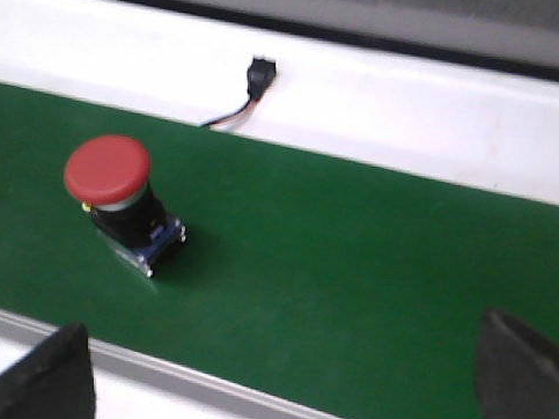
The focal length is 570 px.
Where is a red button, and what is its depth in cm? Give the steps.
Position in the image: (109, 167)
Edge pixels: (65, 169), (149, 169)
Apparent size = 149 - 65 = 84 px
Physical size: about 3.6 cm
Distance = focal length * physical size / apparent size = 570 * 3.6 / 84 = 24.4 cm
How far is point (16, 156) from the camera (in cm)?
35.3
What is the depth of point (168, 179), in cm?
33.8
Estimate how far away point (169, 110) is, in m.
0.457
